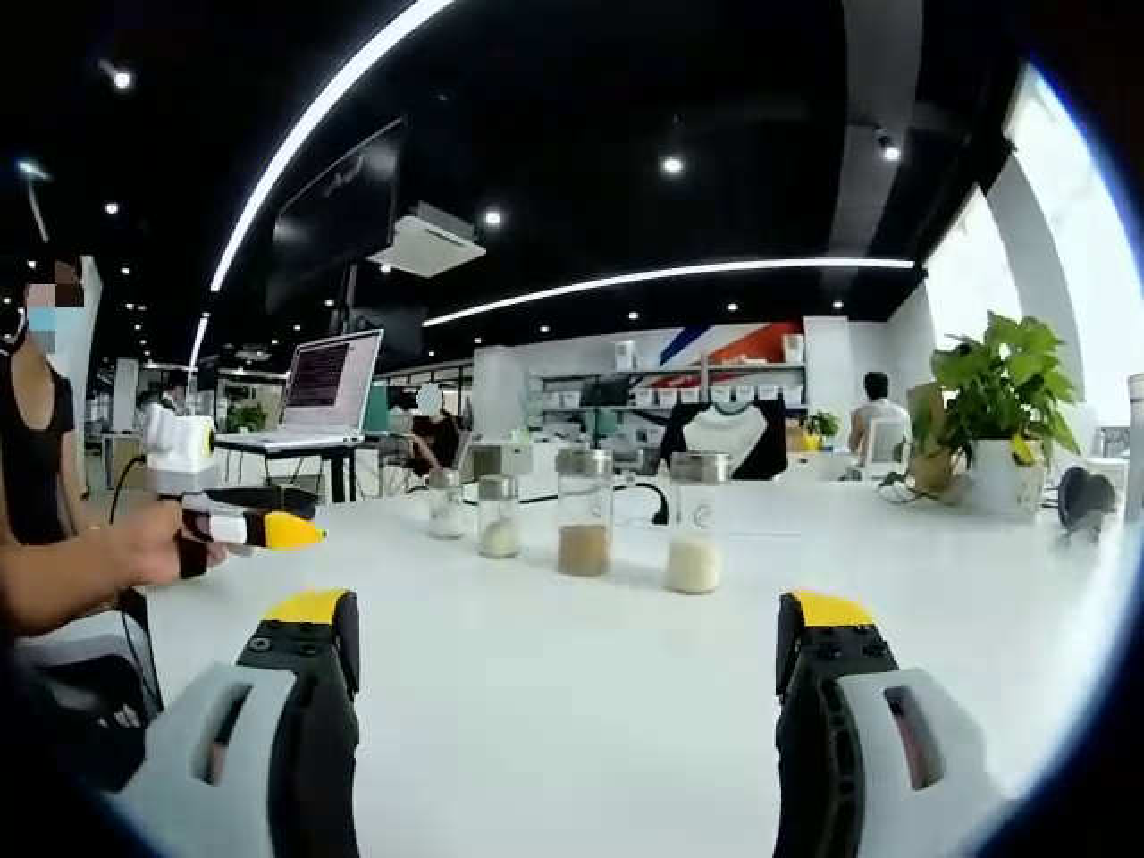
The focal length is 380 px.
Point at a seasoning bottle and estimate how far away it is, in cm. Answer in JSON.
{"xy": [581, 469], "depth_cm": 34.4}
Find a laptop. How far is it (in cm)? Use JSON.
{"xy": [331, 370], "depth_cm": 75.6}
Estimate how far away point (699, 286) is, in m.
4.557
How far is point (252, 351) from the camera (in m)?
4.389
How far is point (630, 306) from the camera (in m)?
5.323
